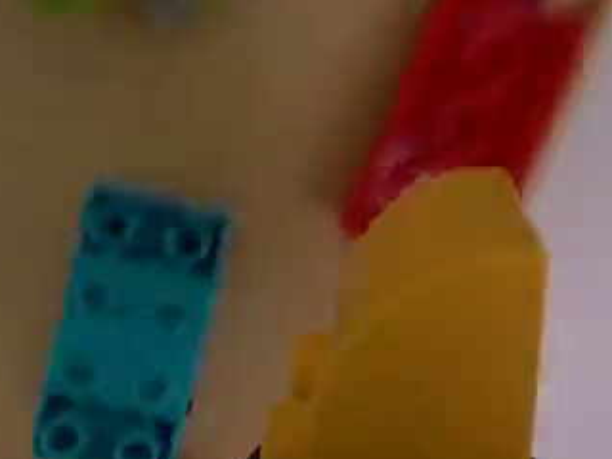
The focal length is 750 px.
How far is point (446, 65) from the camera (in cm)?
17.4
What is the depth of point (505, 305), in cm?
6.8
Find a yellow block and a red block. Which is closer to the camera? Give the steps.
Yellow block: pixel (400, 437), depth ≈ 7.1 cm
Red block: pixel (494, 67), depth ≈ 17.5 cm
Compare the depths: 7.1 < 17.5
Answer: yellow block
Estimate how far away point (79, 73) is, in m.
0.181
